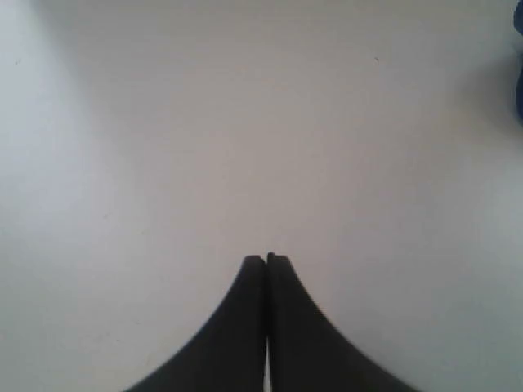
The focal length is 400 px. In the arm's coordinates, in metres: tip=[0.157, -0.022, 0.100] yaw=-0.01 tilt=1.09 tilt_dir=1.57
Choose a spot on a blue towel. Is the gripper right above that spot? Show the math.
Blue towel: pixel (519, 91)
Where the gripper would land: (267, 386)
Error right in the image ≈ 0.209 m
Error up in the image ≈ 0.221 m
Image right, in the arm's axes = (cos(yaw), sin(yaw)) = (cos(-0.01), sin(-0.01)) = (1.000, -0.010)
Image up, in the arm's axes = (-sin(yaw), cos(yaw)) = (0.010, 1.000)
Move = error right × image right + error up × image up = 0.209 × (1.000, -0.010) + 0.221 × (0.010, 1.000) = (0.211, 0.219) m
Goal = tip + move = (0.157, -0.022) + (0.211, 0.219) = (0.368, 0.197) m
Length of the move = √(0.211² + 0.219²) = 0.304 m
Lined up (within 0.02 m)? 0.304 ≥ 0.02, so no
